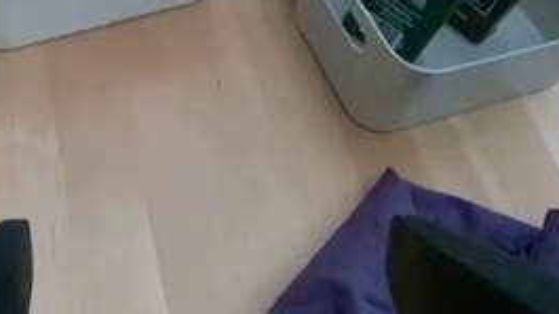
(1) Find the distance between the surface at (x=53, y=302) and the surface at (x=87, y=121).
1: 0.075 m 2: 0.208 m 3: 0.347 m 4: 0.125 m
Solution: 4
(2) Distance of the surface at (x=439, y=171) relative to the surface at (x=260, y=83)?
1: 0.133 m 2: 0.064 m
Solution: 1
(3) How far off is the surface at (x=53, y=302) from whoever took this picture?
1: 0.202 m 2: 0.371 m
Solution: 2
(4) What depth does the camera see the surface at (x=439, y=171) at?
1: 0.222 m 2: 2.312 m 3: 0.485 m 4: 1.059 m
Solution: 3
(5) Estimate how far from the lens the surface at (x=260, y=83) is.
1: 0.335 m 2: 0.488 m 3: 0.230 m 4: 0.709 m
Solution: 2
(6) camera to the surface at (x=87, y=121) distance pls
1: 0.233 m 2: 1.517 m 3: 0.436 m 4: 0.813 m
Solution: 3
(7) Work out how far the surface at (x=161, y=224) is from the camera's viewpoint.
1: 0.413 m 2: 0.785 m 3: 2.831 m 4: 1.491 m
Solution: 1
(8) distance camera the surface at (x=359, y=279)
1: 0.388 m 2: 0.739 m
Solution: 1
